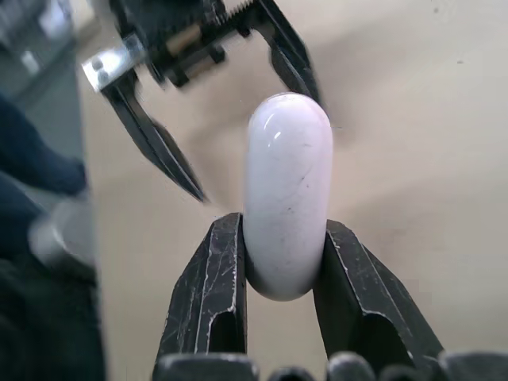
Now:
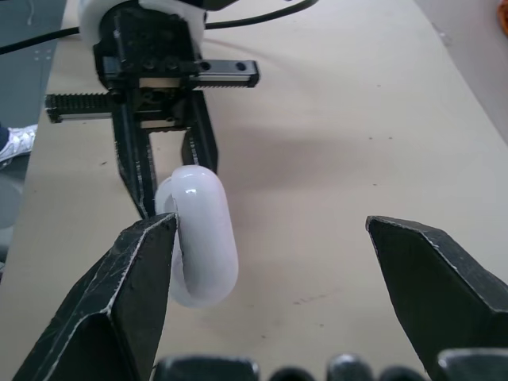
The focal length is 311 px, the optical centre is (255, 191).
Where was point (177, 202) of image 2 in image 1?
moved
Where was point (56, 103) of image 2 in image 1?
moved
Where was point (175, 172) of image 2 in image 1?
moved
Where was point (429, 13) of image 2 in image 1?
out of view
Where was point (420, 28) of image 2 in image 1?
out of view
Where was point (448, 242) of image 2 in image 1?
on the gripper
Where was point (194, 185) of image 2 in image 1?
moved
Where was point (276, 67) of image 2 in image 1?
out of view
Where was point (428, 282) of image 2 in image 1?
on the gripper
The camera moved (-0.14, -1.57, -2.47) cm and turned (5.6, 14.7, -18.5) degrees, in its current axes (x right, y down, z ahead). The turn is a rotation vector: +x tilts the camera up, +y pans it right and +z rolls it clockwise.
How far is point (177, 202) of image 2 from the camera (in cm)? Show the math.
In image 1: it moved, so can't triangulate
Depth ≈ 10.6 cm
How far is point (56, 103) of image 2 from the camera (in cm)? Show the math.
In image 1: it moved, so can't triangulate
Depth ≈ 15.4 cm
